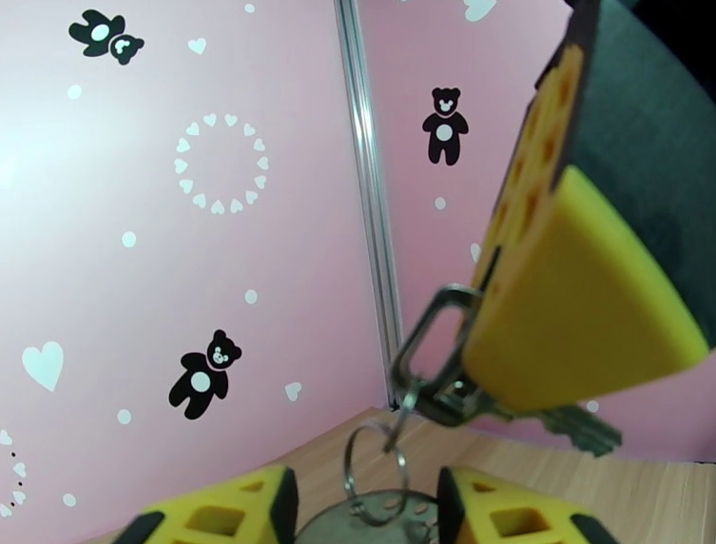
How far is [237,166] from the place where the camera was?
63.0 cm

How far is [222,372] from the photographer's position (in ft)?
1.951

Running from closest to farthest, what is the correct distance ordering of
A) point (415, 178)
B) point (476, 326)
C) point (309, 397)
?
1. point (476, 326)
2. point (309, 397)
3. point (415, 178)

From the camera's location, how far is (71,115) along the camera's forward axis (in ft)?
1.391

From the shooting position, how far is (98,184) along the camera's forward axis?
46.4cm

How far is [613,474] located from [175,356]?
26.20 inches

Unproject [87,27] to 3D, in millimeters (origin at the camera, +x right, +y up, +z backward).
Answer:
(-436, 400, -417)

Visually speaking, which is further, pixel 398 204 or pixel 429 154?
pixel 398 204

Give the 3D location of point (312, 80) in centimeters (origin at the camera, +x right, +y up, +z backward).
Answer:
(-9.4, 39.1, -74.2)

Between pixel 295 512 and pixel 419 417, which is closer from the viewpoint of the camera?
pixel 295 512

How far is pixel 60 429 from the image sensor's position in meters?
0.397

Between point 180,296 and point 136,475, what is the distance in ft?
0.950

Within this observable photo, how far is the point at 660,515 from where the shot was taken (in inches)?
11.53

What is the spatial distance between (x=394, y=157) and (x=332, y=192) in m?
0.144

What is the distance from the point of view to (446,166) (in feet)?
2.307

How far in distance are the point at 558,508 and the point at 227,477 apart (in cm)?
64.8

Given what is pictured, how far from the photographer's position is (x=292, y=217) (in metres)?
0.706
